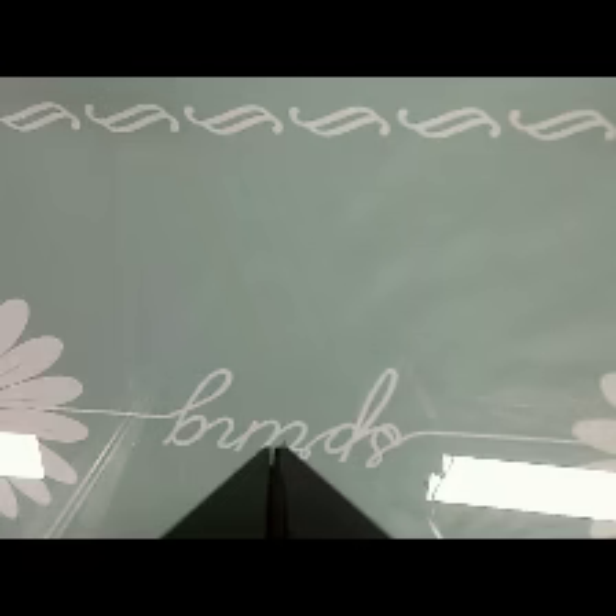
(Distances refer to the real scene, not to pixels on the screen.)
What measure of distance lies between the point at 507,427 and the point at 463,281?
0.212ft

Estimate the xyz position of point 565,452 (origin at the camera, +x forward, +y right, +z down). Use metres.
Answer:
(0.254, 0.119, 0.044)

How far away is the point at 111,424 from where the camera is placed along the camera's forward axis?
277 millimetres

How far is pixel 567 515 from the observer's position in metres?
0.265

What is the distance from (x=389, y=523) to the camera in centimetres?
27.8

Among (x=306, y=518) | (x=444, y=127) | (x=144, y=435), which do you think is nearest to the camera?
(x=306, y=518)

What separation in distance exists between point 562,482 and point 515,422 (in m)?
0.035

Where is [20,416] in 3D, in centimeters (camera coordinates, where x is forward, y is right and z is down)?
(28.1, -11.0, 3.3)

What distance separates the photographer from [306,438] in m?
0.267

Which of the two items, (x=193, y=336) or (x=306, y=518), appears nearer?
(x=306, y=518)

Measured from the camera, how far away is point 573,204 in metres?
0.217

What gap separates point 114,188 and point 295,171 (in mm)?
68

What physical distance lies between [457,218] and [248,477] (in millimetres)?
122

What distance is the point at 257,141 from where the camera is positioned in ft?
0.727

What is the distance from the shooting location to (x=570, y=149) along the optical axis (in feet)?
0.690

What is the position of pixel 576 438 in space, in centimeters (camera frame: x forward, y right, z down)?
(25.1, 12.2, 3.8)

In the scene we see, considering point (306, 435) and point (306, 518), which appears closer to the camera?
point (306, 518)

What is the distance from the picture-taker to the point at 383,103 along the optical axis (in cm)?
21.2

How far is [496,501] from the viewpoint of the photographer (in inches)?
10.51

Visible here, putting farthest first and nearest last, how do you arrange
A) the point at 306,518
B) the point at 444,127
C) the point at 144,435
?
the point at 144,435 → the point at 444,127 → the point at 306,518

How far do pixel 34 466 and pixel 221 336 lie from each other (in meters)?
0.112

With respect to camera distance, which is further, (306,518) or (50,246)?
(50,246)

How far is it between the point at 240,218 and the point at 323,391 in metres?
0.078
